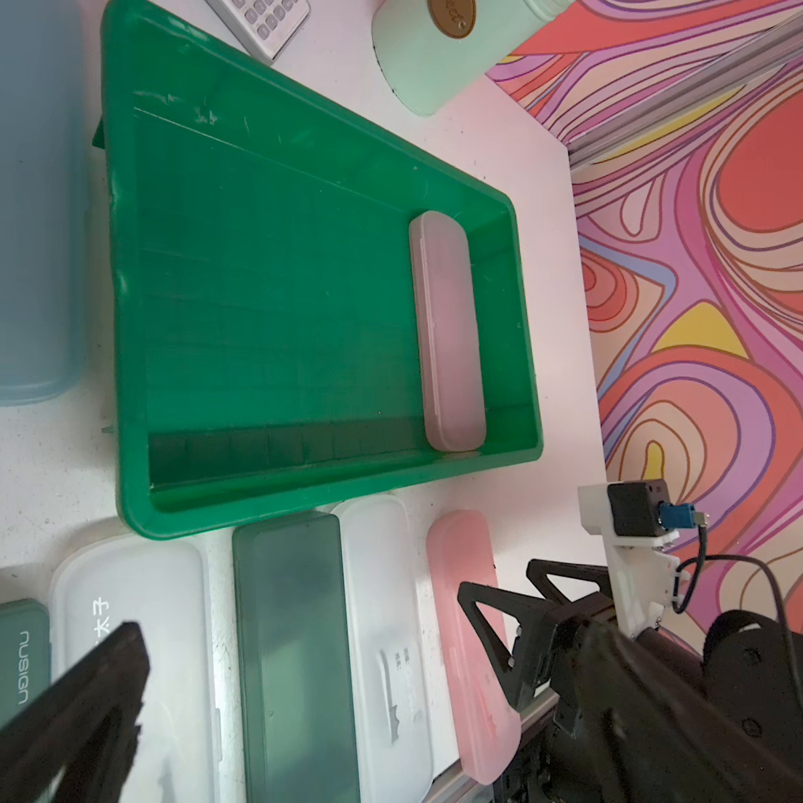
Prompt: If the end effector travels 60 cm straight along where it's pointed, does it stop short of the pink translucent pencil case @ (x=437, y=238)?
A. No
B. Yes
Response: A

Prompt: How far must I translate sideways so my jaws align with the pink translucent pencil case @ (x=437, y=238)?
A. right: 7.4 cm
B. left: 7.4 cm
Response: A

Prompt: In the image, to point at the pink translucent pencil case @ (x=437, y=238), up or down for the end effector?
A. up
B. down
Response: A

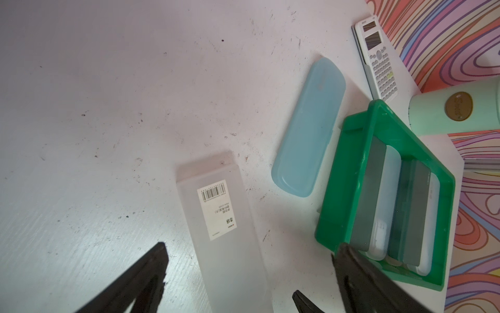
Prompt: If the end effector travels 6 cm straight along where it's pointed, does it stop short of the black-on-white barcode label?
A. Yes
B. No
Response: A

Prompt: How far must I translate sideways so my jaws align with the black-on-white barcode label?
A. left: 4.5 cm
B. right: 4.5 cm
Response: A

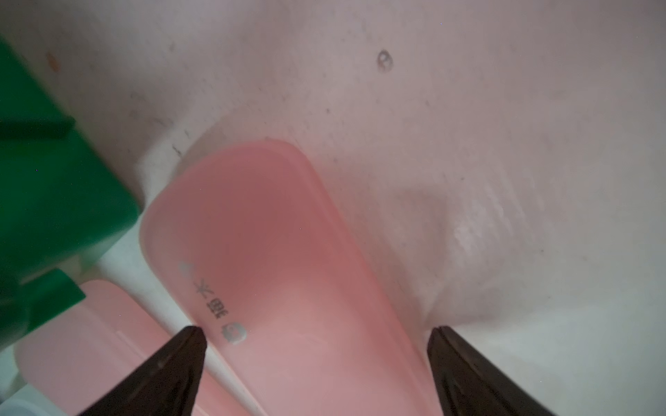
Prompt: If the end effector travels 1 cm straight along where it's pointed, does it stop short of the pink translucent pencil case @ (x=79, y=354)?
A. Yes
B. No
Response: A

Prompt: How far must I translate sideways so my jaws align with the pink translucent pencil case @ (x=79, y=354)?
A. left: 14.1 cm
B. right: 14.1 cm
Response: A

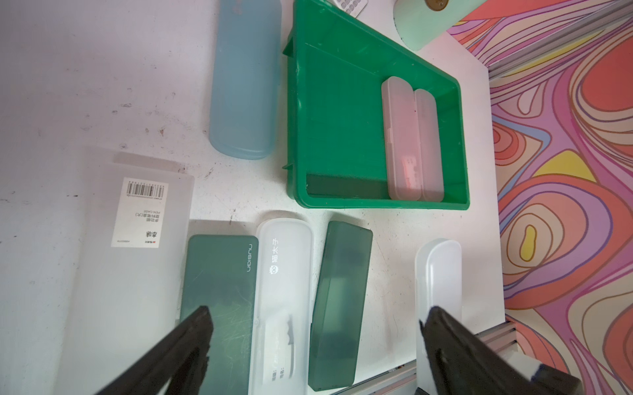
Prompt: If the end effector travels 27 cm straight along where it's pointed, does it stop short of the pink translucent pencil case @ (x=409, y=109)?
A. Yes
B. No
Response: A

Prompt: How far must I translate sideways so my jaws align with the pink translucent pencil case?
A. left: 17.5 cm
B. right: 17.5 cm
Response: B

